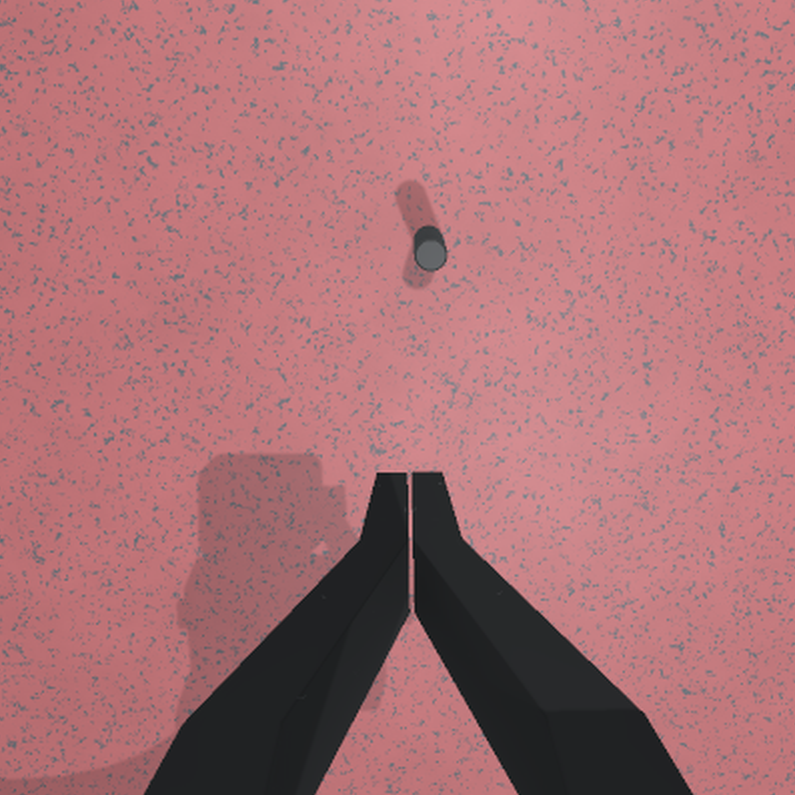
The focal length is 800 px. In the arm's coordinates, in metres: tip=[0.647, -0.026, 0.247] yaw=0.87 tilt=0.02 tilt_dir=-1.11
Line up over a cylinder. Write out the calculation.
Cylinder: at (429, 249)
Where the gripper would land: (409, 259)
Offset right in the image: about 0.010 m
Offset up in the image: about 0.013 m
Image right, in the arm's axes = (cos(yaw), sin(yaw)) = (cos(0.87), sin(0.87)) = (0.645, 0.764)
Image up, in the arm's axes = (-sin(yaw), cos(yaw)) = (-0.764, 0.645)
Move = offset right * image right + offset up * image up = 0.010 * (0.645, 0.764) + 0.013 * (-0.764, 0.645) = (-0.003, 0.016) m
Goal = tip + move = (0.647, -0.026) + (-0.003, 0.016) = (0.644, -0.010) m
Distance to move = sqrt((-0.003)^2 + 0.016^2) = 0.016 m
Lined up before moving (within 0.02 m)? 0.016 < 0.02, so yes
